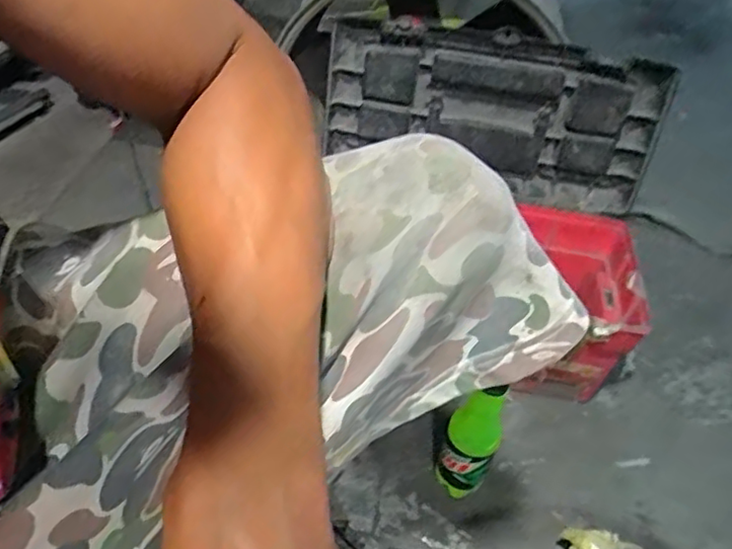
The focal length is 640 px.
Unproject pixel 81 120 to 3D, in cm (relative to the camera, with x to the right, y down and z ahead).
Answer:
(-55.3, -30.1, 124.6)

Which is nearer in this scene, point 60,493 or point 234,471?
point 234,471

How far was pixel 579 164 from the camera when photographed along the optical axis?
0.869 m

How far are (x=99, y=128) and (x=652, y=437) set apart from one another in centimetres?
109.0

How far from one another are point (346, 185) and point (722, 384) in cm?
76.0

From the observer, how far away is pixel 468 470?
0.679 m

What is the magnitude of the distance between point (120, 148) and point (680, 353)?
1018mm

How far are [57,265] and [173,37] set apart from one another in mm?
173

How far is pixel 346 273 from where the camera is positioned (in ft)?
1.039

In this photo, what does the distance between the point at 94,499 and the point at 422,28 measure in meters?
0.663

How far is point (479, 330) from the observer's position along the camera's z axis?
1.204ft

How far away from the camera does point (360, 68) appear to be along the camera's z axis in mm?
844

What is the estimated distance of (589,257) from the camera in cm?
86.1

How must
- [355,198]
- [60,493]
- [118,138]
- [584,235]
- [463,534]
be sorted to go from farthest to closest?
[118,138], [584,235], [463,534], [355,198], [60,493]

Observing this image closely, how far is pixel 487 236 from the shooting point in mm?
318

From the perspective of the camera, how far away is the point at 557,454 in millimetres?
786

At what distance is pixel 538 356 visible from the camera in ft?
1.189

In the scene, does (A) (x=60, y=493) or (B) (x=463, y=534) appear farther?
(B) (x=463, y=534)

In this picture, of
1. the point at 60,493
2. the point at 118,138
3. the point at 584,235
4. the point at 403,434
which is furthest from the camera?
the point at 118,138

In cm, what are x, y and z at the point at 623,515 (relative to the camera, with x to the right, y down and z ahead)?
(29.7, 27.9, 73.9)

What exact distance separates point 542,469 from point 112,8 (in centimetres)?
69.5

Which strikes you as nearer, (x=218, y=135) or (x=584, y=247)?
(x=218, y=135)

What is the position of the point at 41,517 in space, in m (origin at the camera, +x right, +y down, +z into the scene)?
(-0.137, 0.103, 0.272)
